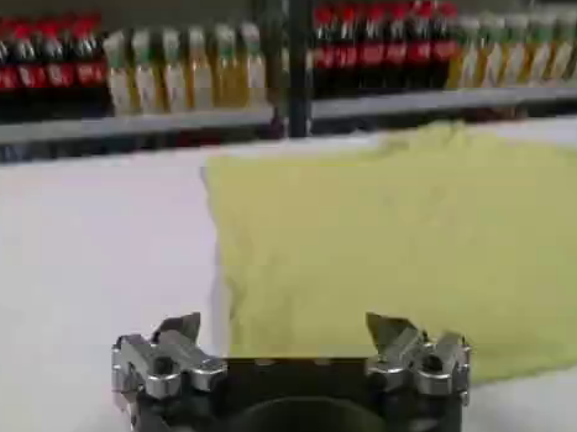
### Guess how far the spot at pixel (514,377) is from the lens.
Somewhere near 25.6 cm.

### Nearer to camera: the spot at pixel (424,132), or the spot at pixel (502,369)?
Should be the spot at pixel (502,369).

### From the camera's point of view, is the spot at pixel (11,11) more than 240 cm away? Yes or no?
no

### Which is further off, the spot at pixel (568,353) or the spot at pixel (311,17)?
Probably the spot at pixel (311,17).

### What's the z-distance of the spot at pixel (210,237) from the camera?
I'd say 40.0 cm.

